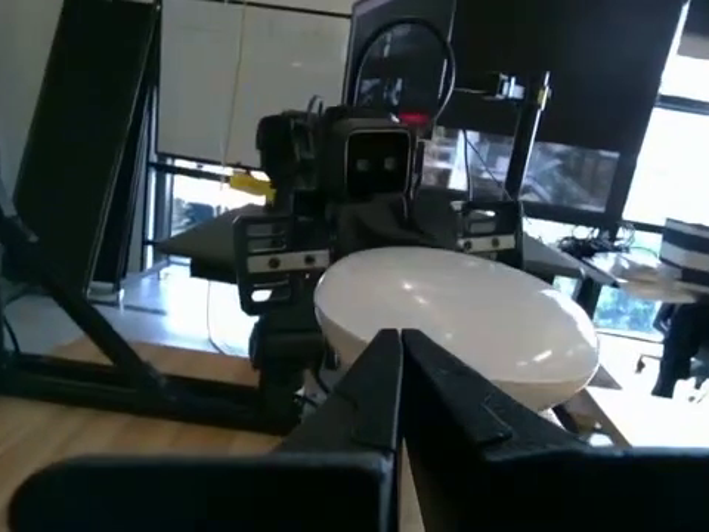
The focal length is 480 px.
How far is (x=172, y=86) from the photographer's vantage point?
8.798 feet

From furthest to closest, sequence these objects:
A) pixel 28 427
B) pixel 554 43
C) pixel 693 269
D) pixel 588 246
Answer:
pixel 554 43 > pixel 588 246 > pixel 693 269 > pixel 28 427

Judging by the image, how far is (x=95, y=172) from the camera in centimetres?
258.0

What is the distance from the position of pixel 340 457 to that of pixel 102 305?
9.815 feet

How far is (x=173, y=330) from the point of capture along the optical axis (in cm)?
251.6

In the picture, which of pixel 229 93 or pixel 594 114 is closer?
pixel 229 93

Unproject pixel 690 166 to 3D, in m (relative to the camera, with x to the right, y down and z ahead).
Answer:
(2.176, -0.645, 3.058)

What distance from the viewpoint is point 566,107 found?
3003 mm

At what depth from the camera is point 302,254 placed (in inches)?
10.69

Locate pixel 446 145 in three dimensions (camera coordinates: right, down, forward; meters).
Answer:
(0.589, -0.767, 3.047)

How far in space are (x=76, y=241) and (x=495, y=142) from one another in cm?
252.0

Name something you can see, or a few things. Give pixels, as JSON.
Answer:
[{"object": "globe", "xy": [451, 319]}]

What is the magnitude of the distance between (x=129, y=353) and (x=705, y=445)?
33.01 inches

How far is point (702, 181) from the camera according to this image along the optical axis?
3.062 m

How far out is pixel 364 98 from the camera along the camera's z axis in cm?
114.4

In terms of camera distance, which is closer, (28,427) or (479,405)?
(479,405)

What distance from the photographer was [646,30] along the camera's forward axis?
9.346ft

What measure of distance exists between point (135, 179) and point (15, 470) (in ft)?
8.358
